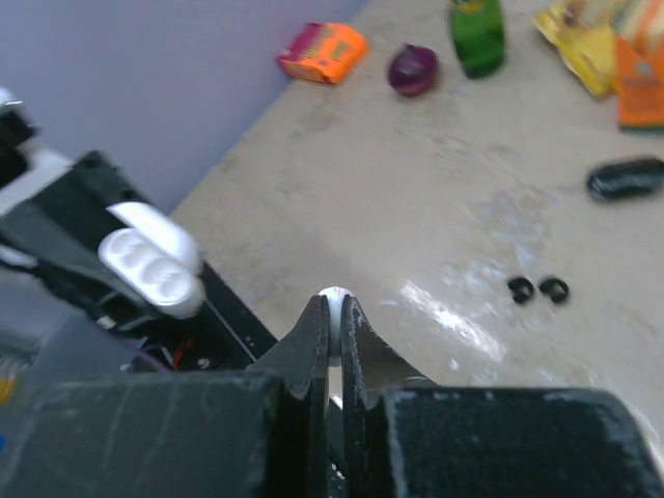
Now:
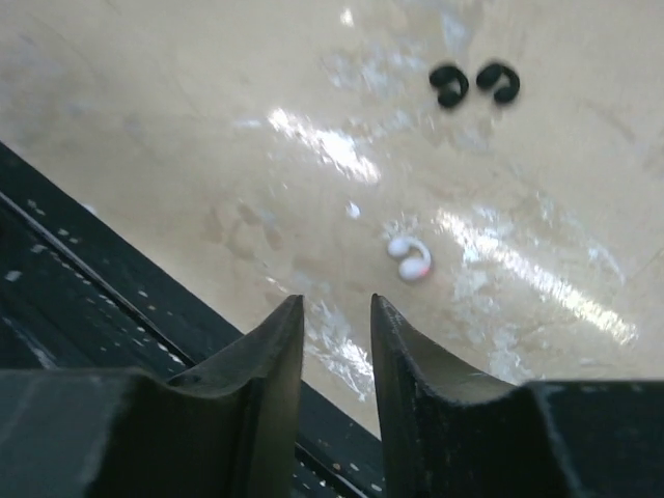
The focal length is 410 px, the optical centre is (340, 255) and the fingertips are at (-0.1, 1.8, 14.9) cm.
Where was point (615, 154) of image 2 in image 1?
[643, 342]
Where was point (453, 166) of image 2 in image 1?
[524, 342]
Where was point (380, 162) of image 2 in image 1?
[473, 334]
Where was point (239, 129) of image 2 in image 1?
[383, 305]
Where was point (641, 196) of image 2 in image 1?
out of view
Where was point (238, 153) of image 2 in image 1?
[381, 320]
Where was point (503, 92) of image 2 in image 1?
[558, 296]
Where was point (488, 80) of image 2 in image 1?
[546, 287]
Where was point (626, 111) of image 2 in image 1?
[649, 315]
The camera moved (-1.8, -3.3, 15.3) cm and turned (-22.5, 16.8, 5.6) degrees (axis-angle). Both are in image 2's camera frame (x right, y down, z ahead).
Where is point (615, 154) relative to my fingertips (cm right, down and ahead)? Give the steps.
In image 1: (643, 342)
Lens distortion: small
Without the rotation = (643, 342) rotated by (22.5, -16.8, -5.6) degrees = (486, 157)
Parallax in x = 486 - 615 = -129 px
Pixels from centre = 486 - 340 = 146 px
Depth = (focal length * move right - pixels from centre * move ahead) / parallax = (410 * (-1.8) - 146 * 15.3) / (-129) = (-738 - 2233.8) / (-129) = -2971.8 / (-129) = 23.0 cm
Right of the camera: about 15.7 cm
Down from the camera: about -5.8 cm
Offset = (right, down, depth) - fingertips = (15.7, -5.8, 23.0) - (-0.1, 1.8, 14.9) = (15.8, -7.6, 8.1) cm
If I closed now, would that point be between the fingertips? no
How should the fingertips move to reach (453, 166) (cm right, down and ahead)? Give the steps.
In image 1: (524, 342)
Lens distortion: small
Without the rotation = (524, 342) rotated by (22.5, -16.8, -5.6) degrees = (391, 166)
Parallax in x = 391 - 453 = -62 px
Pixels from centre = 391 - 340 = 51 px
Depth = (focal length * move right - pixels from centre * move ahead) / parallax = (410 * (-1.8) - 51 * 15.3) / (-62) = (-738 - 780.3) / (-62) = -1518.3 / (-62) = 24.5 cm
Right of the camera = (x - centre x) * depth / focal length = (453 - 340) * 24.5 / 410 = 6.8 cm
Down from the camera = (y - centre y) * depth / focal length = (166 - 255) * 24.5 / 410 = -5.3 cm
Offset = (right, down, depth) - fingertips = (6.8, -5.3, 24.5) - (-0.1, 1.8, 14.9) = (6.9, -7.1, 9.6) cm
If I closed now, would that point be between the fingertips? no
